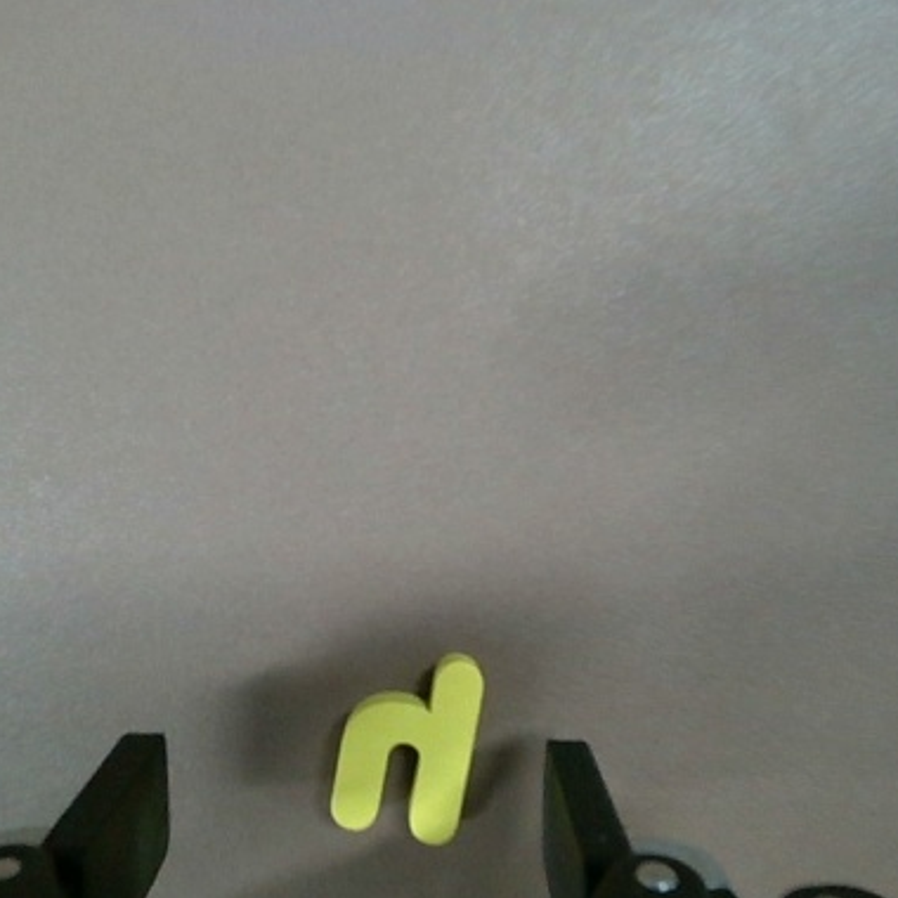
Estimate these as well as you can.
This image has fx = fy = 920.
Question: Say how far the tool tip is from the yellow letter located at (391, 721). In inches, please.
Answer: The distance separating the yellow letter located at (391, 721) from the fingertips is 0.7 in.

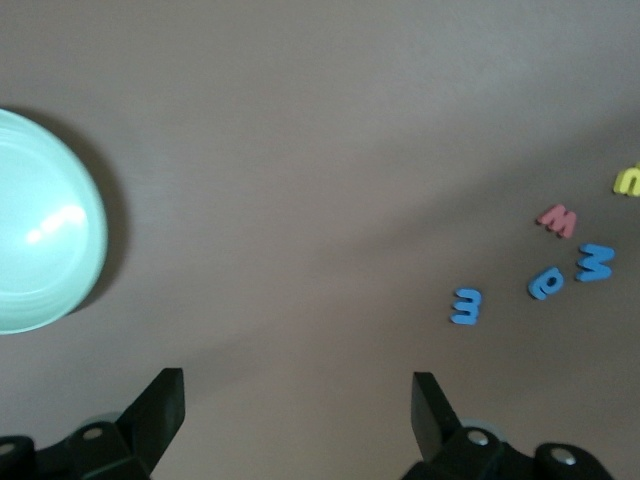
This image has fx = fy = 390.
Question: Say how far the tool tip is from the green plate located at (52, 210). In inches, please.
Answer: The distance separating the green plate located at (52, 210) from the fingertips is 12.3 in.

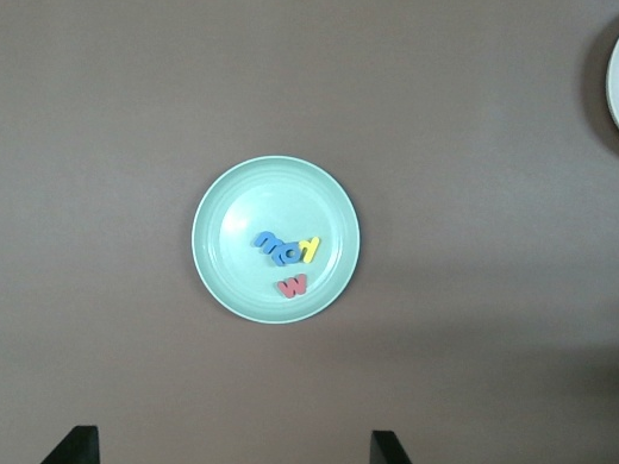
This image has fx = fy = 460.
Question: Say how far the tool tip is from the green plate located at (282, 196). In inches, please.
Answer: The distance separating the green plate located at (282, 196) from the fingertips is 17.1 in.

